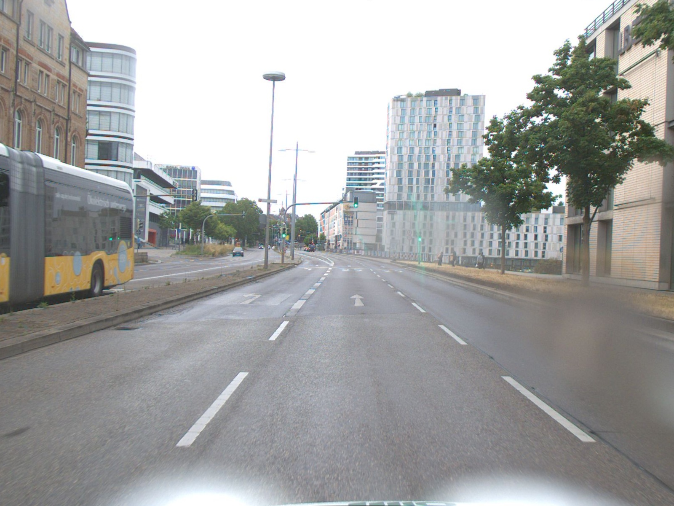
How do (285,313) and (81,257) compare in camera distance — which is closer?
(285,313)

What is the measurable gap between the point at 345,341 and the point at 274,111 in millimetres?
35035

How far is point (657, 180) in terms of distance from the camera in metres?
32.6

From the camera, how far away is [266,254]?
44.7 metres

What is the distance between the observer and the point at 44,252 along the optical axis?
15.4m

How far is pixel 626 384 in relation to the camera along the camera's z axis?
804 centimetres

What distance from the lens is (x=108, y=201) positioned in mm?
19416

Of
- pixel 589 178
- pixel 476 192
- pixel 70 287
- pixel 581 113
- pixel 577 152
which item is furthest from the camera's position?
pixel 476 192

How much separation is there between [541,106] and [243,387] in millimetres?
23609

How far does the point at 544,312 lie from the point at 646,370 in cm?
909

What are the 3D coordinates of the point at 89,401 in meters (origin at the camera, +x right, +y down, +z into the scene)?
(-2.45, 1.40, 6.86)

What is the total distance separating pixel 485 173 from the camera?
42079 mm

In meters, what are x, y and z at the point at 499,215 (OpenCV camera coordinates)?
(10.21, -2.25, 42.36)

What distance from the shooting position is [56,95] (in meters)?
48.3

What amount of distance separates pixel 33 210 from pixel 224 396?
961 centimetres

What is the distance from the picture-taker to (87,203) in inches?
711

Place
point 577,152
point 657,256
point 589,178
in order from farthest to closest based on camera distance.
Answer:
point 657,256, point 577,152, point 589,178

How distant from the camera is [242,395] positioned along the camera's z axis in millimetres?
7333

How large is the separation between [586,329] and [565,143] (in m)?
14.5

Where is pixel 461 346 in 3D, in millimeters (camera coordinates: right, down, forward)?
(2053, 1482, 11198)

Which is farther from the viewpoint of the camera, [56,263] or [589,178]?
[589,178]

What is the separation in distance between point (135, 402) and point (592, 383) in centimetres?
528
